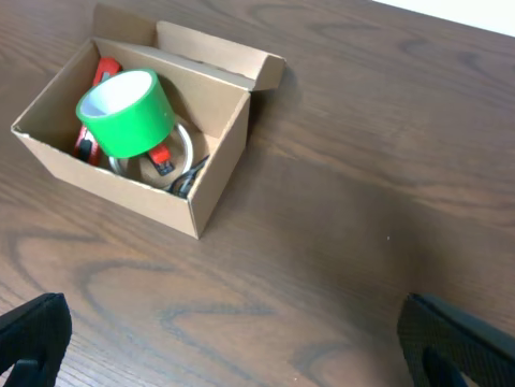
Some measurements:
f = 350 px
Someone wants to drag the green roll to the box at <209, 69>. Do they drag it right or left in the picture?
right
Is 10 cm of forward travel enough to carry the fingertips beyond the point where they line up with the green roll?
No.
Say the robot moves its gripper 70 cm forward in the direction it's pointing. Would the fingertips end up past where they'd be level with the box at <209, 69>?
Yes.
